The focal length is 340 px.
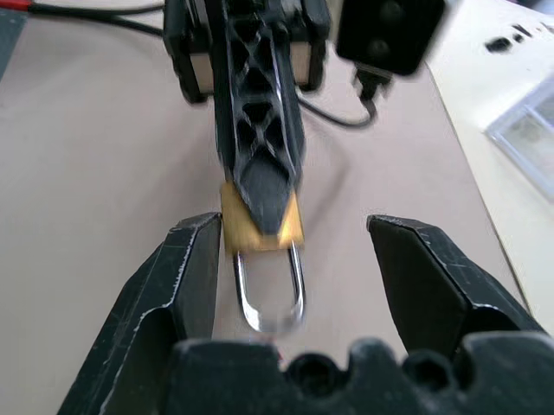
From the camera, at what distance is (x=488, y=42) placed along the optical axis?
454mm

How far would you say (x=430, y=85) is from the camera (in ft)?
1.17

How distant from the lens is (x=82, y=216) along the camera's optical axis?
0.18m

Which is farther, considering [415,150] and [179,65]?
[415,150]

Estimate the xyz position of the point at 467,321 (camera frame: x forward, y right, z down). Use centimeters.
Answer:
(6.1, 3.5, 2.1)

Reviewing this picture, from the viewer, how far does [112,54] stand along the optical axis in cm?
24.0

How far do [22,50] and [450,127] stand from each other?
354 millimetres

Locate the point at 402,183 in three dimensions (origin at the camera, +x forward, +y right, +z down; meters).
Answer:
(0.273, 0.103, -0.018)

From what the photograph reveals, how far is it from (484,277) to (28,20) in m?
0.30

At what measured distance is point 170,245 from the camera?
0.08m

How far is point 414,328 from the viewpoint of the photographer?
0.258 feet

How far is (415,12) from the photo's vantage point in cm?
13.1

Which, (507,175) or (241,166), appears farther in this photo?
(507,175)

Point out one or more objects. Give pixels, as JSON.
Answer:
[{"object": "shackle", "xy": [270, 295]}]

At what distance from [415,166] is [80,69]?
26.2cm

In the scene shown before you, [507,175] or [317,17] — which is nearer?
[317,17]

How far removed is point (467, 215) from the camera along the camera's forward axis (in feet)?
0.92

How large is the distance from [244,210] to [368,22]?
9.7 cm
